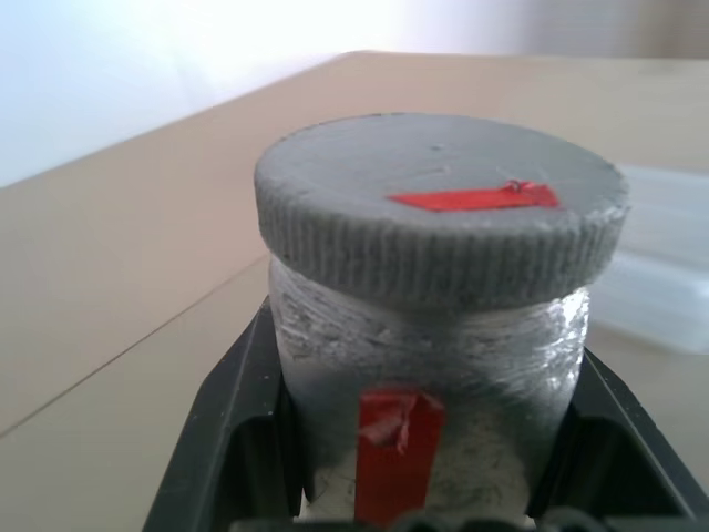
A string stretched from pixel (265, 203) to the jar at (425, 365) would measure 3 centimetres.
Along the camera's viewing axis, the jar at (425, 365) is 5 centimetres out.
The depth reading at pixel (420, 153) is 6 centimetres.
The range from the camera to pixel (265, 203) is 6 centimetres.
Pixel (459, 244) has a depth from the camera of 5 centimetres.
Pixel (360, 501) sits 6 centimetres from the camera.
